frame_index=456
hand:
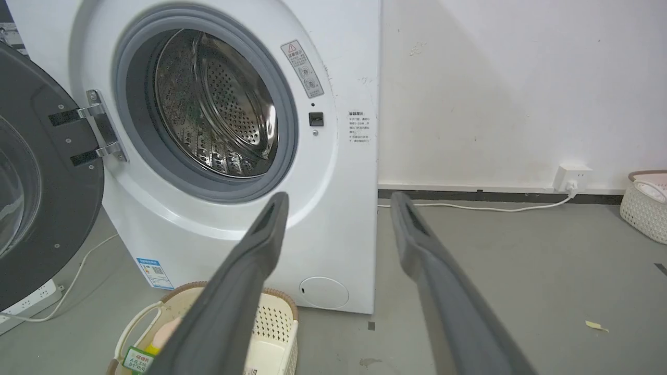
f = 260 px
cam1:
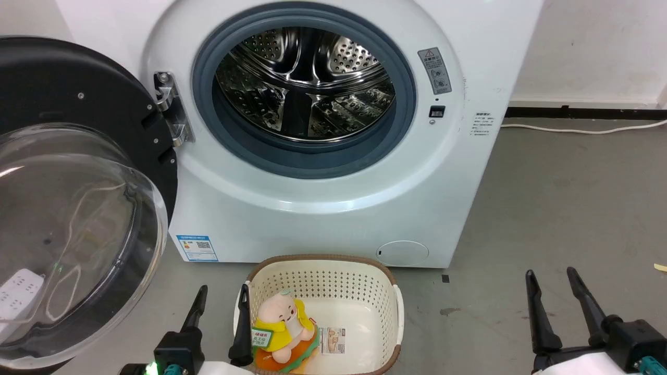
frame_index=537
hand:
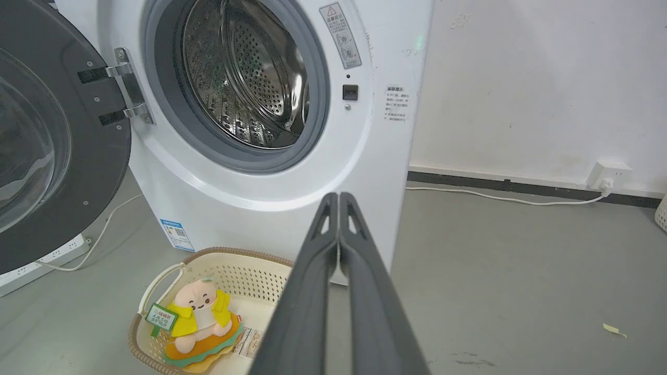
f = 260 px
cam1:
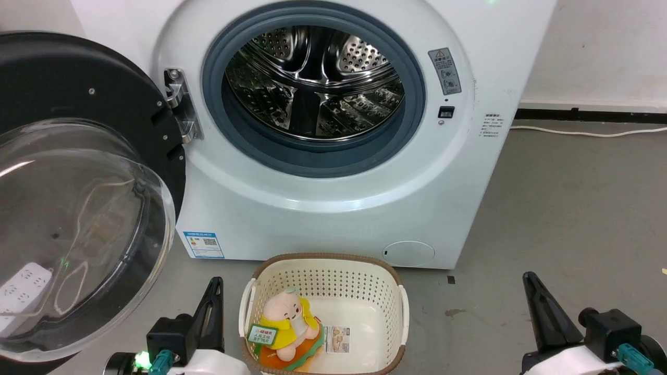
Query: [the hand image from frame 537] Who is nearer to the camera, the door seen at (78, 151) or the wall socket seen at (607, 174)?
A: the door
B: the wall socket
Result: A
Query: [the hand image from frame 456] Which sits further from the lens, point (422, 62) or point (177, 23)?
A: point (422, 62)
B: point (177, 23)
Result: A
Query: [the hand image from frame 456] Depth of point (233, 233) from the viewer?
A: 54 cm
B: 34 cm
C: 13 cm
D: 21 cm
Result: A
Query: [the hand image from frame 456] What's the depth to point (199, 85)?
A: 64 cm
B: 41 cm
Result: A
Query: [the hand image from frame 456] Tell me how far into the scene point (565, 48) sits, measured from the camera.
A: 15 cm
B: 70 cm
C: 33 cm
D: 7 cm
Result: B
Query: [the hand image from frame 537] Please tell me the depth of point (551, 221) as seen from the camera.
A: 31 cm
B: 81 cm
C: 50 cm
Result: B
